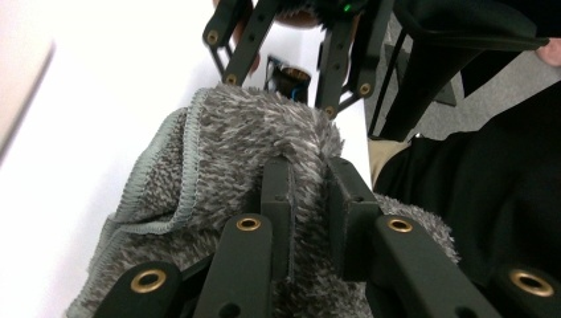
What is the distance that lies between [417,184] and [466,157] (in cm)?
6.9

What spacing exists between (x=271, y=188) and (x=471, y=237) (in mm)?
297

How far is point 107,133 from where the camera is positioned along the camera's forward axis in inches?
8.98

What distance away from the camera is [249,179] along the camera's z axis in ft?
0.313

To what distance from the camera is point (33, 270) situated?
175 millimetres

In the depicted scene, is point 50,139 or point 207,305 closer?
point 207,305

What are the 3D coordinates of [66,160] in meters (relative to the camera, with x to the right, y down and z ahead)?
(-0.158, 0.001, 0.211)

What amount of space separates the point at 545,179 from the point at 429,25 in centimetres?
21.6

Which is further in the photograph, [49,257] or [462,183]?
[462,183]

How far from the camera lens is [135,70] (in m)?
0.261

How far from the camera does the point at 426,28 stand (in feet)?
1.156

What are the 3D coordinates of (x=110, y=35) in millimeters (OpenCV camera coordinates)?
(-163, -119, 272)

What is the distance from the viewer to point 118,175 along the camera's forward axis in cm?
21.4

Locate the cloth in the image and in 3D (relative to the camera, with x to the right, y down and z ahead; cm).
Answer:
(265, 139), at (-0.5, -0.7, 9.7)

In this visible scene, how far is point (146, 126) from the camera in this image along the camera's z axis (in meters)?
0.238

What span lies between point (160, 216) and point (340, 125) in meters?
0.218

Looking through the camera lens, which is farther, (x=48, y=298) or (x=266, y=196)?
(x=48, y=298)

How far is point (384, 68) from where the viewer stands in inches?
55.43
